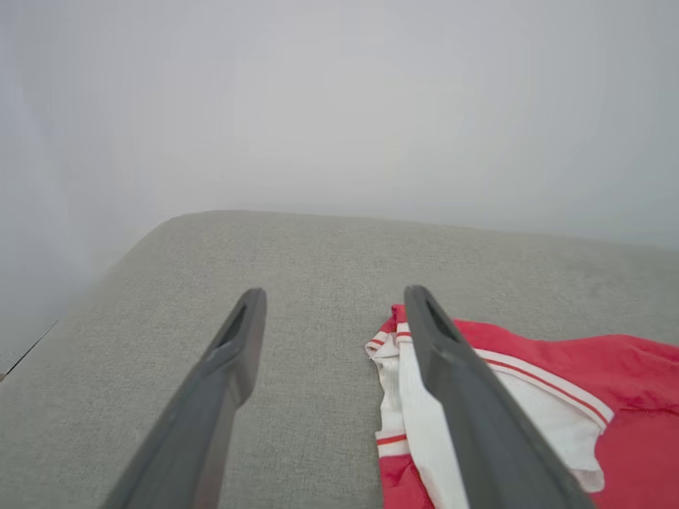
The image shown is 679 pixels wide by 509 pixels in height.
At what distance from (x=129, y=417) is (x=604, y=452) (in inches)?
13.22

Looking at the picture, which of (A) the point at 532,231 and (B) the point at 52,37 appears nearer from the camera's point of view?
(B) the point at 52,37

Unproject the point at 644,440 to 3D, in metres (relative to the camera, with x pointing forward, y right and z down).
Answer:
(0.238, 0.214, 0.131)

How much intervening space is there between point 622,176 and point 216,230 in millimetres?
714

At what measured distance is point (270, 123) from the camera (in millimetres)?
603

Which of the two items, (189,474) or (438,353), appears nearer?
(189,474)

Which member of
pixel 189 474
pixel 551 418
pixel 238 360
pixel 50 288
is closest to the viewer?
pixel 189 474

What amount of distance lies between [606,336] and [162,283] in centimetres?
43.8

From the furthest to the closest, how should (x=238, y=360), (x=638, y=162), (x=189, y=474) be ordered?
(x=638, y=162), (x=238, y=360), (x=189, y=474)

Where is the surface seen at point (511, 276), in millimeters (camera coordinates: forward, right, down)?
(396, 197, 24)

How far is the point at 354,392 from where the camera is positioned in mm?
273

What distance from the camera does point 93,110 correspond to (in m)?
0.606

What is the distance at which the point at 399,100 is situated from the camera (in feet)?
1.863

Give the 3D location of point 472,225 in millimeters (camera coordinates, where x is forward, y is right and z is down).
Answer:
(695, 268, -58)

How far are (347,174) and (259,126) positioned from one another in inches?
7.03

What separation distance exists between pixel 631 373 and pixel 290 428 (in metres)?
0.264

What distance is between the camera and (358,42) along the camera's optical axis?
1.704 ft

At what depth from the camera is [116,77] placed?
1.877 ft

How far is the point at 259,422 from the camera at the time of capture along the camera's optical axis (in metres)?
0.253

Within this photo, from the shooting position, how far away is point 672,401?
0.816 feet

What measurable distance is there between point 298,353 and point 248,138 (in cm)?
45.1

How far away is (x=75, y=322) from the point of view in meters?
0.343
